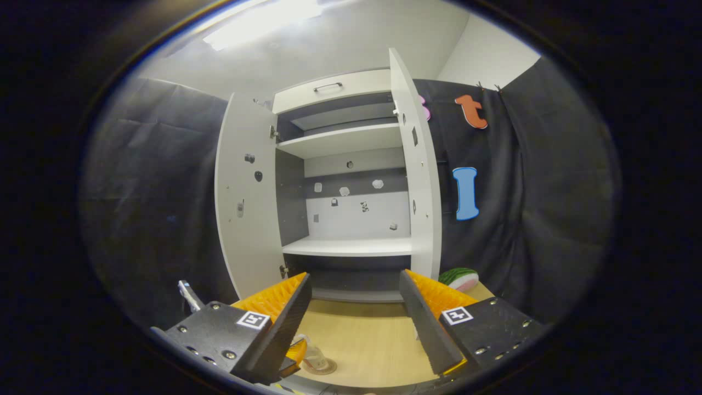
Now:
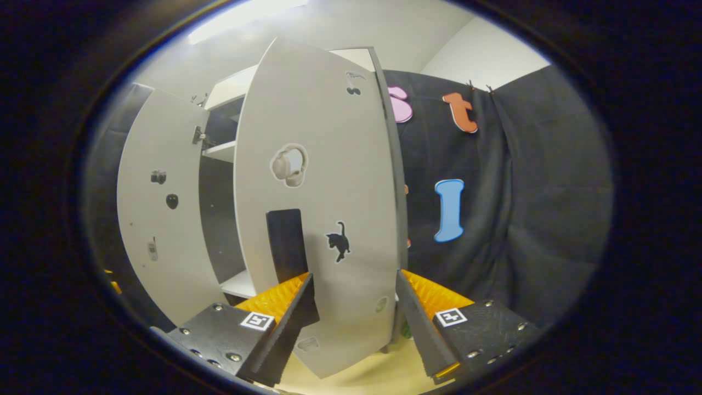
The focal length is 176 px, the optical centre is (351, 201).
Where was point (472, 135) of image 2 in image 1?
[482, 130]
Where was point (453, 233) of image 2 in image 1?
[470, 213]
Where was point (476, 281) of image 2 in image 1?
[494, 260]
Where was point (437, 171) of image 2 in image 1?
[453, 161]
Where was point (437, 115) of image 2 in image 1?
[451, 115]
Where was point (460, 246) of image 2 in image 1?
[477, 226]
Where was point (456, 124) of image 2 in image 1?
[467, 122]
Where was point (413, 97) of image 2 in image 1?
[430, 102]
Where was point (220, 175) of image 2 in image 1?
[287, 164]
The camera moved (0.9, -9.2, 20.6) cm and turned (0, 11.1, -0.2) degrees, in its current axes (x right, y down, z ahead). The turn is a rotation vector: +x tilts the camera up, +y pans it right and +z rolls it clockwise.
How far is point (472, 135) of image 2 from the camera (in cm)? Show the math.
Match in image 1: (482, 130)
Lens distortion: too large to triangulate
Estimated depth ~ 67.4 cm
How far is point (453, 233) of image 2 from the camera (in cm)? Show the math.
Match in image 1: (470, 213)
Lens distortion: too large to triangulate
Estimated depth ~ 70.7 cm
